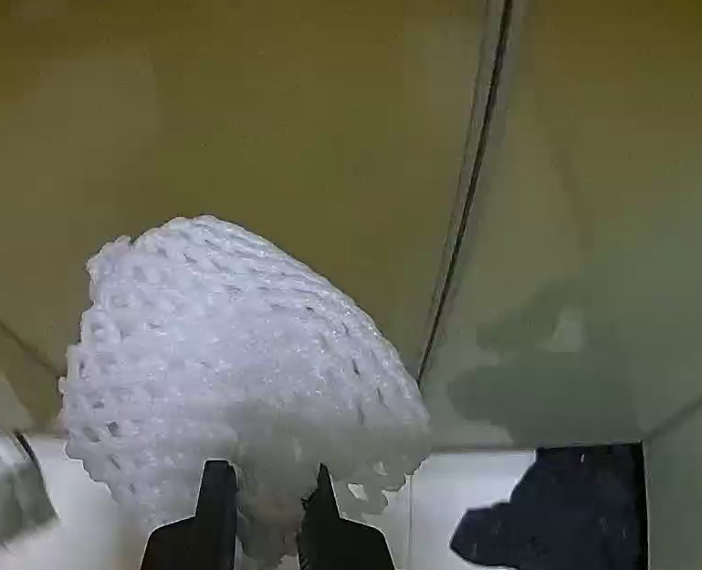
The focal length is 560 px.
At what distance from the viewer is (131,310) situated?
0.126 metres

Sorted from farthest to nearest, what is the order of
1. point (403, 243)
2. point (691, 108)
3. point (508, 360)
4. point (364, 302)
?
point (508, 360) > point (364, 302) > point (403, 243) > point (691, 108)

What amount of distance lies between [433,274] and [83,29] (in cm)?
22.5

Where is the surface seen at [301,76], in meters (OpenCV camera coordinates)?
(-0.016, -0.077, 0.195)

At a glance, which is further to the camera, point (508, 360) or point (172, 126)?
point (508, 360)

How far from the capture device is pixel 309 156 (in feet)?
0.770

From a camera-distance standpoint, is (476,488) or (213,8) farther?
(476,488)

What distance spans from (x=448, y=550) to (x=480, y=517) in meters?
0.057

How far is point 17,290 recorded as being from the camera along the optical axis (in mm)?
326

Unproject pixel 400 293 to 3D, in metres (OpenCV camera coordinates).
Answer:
(0.030, 0.005, 0.342)

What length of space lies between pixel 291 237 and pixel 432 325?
5.42 inches

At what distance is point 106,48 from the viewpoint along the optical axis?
174mm

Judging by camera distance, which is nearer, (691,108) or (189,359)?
(189,359)

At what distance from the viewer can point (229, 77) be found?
0.634 feet

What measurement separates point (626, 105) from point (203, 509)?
0.213 m

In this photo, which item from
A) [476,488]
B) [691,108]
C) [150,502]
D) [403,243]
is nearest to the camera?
[150,502]

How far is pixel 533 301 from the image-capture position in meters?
0.350

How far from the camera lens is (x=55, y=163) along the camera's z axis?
22.4 centimetres

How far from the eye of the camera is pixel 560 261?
309 mm

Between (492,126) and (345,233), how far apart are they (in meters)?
0.099

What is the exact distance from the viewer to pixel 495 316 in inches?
14.61

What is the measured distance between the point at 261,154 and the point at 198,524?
17.5cm

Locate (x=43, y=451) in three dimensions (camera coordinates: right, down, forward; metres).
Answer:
(-0.405, 0.218, 0.634)
